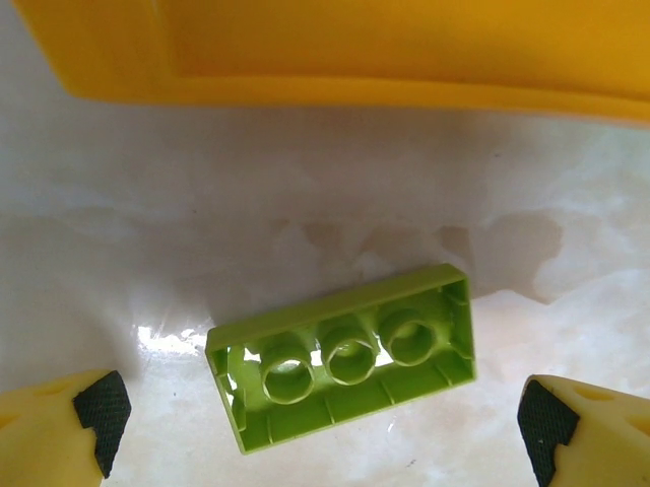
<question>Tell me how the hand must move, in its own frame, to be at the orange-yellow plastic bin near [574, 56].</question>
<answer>6.3 cm right, 7.1 cm up and 4.1 cm forward</answer>
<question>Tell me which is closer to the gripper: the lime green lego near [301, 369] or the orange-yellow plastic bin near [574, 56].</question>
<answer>lime green lego</answer>
